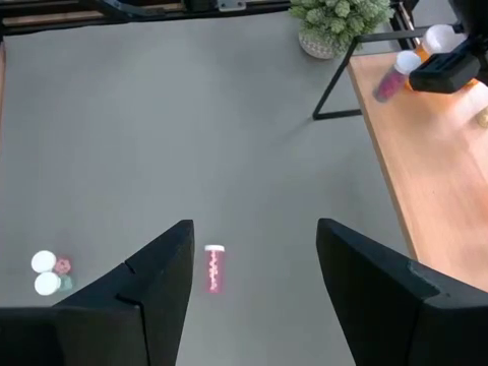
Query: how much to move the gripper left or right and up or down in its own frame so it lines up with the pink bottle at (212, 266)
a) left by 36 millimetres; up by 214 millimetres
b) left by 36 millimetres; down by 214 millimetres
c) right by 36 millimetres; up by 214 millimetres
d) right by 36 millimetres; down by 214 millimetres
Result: b
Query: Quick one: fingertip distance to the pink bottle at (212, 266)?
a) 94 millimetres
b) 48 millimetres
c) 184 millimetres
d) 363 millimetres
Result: d
